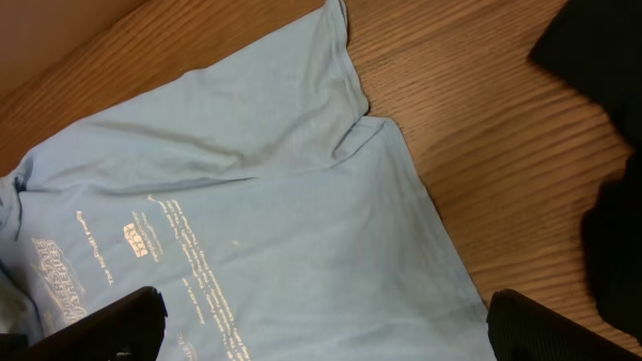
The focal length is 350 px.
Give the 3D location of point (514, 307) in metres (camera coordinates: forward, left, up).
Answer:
(0.082, -0.047, -0.030)

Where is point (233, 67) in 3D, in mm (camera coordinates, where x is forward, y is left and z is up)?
(351, 88, 114)

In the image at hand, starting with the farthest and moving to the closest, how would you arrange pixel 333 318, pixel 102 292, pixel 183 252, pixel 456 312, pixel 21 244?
pixel 21 244, pixel 102 292, pixel 183 252, pixel 333 318, pixel 456 312

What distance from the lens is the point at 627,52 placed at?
0.813ft

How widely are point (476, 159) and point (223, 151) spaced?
0.245 meters

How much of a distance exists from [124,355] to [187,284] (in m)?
0.333

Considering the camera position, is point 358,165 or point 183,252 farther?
point 183,252

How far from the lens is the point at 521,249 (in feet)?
0.960

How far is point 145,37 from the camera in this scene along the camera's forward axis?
0.377 metres

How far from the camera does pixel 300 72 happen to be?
33.0 cm

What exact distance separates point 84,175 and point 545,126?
1.599 feet

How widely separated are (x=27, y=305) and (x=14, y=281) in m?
0.039

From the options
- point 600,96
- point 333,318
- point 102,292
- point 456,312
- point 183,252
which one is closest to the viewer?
point 600,96

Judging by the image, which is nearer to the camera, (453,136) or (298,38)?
(453,136)

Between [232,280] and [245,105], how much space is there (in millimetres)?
185

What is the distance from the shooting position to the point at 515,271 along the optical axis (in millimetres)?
296

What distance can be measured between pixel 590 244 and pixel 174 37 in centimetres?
43.0

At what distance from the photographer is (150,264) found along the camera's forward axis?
1.311 feet

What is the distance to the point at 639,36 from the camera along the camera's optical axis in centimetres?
24.6

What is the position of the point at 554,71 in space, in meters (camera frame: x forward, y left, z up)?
(0.265, -0.182, 0.085)

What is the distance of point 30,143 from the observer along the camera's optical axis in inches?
17.08

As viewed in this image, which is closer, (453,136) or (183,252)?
(453,136)

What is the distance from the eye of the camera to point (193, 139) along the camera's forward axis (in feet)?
1.216
